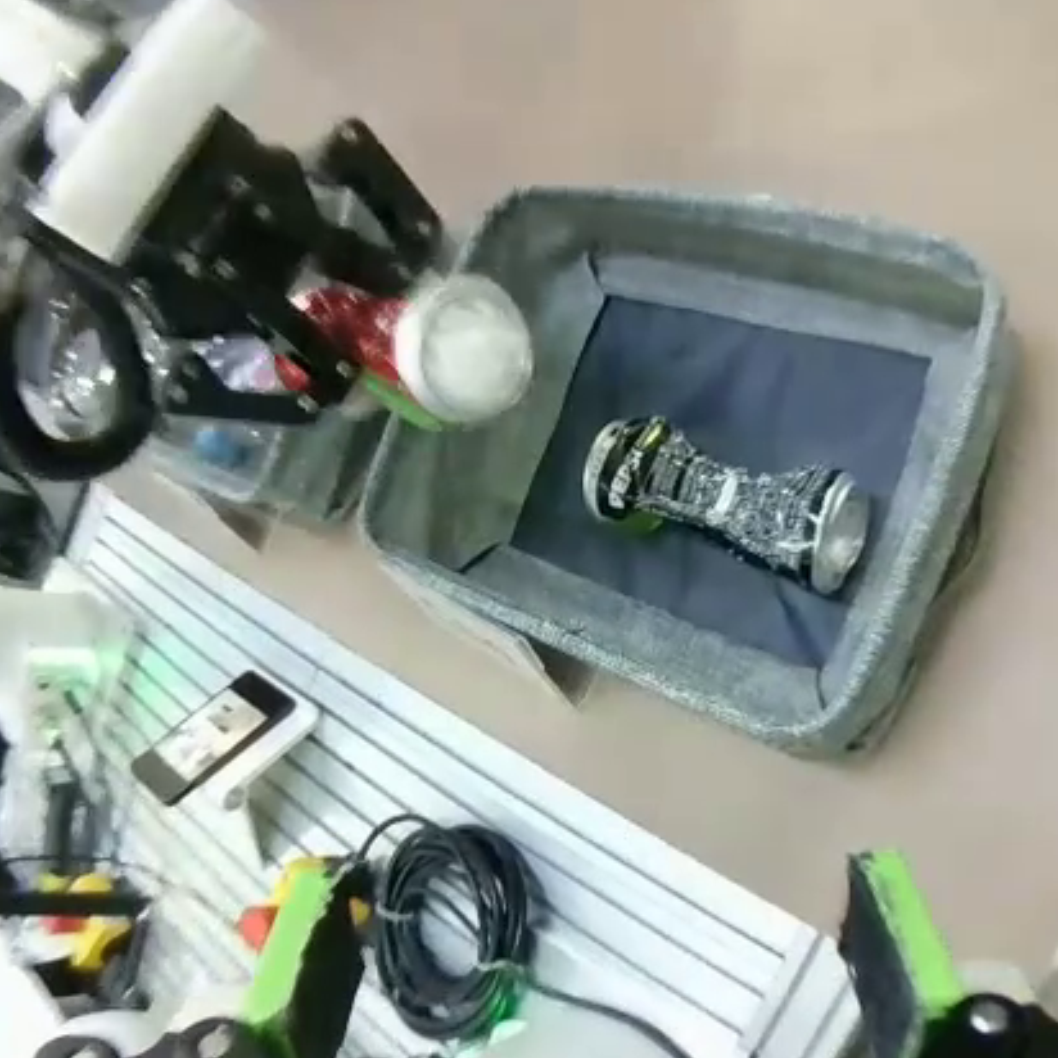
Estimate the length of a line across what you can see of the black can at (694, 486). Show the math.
Actual span ≈ 14.0 cm
Edges: (588, 450), (863, 543)
Span in the image = √((863 − 588)² + (543 − 450)²) = 290 px
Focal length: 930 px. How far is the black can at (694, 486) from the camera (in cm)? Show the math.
Distance from the camera = focal length × actual span / span in the image = 930 × 14.0 / 290 = 44.9 cm
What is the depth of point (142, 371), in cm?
29.6
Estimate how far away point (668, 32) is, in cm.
54.3
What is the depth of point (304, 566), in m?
0.629
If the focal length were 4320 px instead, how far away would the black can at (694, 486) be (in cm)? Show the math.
Distance from the camera = focal length × actual span / span in the image = 4320 × 14.0 / 290 = 208.6 cm
